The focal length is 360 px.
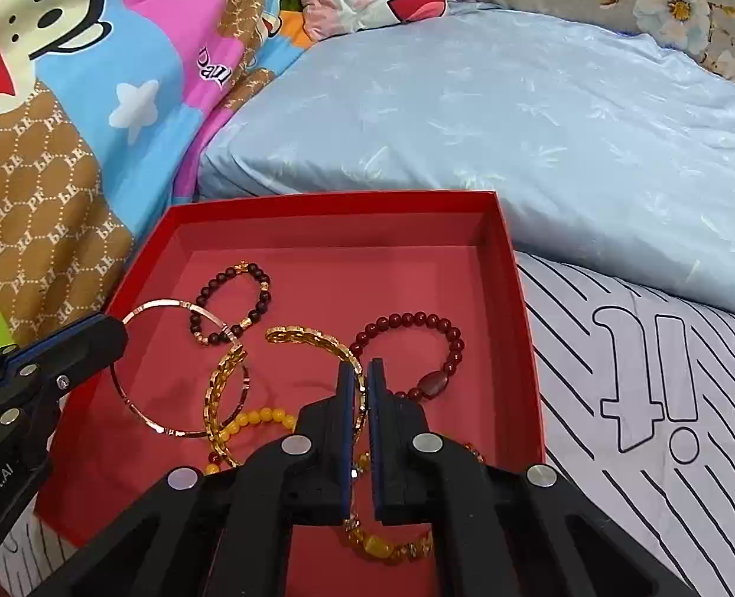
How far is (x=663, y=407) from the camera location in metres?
0.160

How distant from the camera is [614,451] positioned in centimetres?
15.3

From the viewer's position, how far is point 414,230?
246 millimetres

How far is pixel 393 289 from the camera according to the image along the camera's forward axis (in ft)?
0.776

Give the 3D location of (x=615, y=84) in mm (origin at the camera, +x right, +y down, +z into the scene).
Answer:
(365, -306, 375)

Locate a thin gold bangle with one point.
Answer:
(147,359)

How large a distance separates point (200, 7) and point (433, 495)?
18.84 inches

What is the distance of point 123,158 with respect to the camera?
0.250 metres

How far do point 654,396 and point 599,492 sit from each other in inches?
2.81

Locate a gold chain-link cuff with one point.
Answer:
[299,337]

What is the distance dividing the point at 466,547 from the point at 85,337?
133 mm

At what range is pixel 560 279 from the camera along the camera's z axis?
226 millimetres

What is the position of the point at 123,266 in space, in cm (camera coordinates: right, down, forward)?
(-20.9, -2.5, 26.4)

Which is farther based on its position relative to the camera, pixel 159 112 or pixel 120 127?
pixel 159 112

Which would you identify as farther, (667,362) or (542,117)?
(542,117)

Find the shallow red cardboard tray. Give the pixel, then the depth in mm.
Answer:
(513, 310), 173 mm

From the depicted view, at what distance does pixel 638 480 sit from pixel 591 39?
829 mm

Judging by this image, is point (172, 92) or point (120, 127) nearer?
point (120, 127)

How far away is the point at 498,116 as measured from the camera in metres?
0.306

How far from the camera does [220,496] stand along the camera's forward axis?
2.65 inches
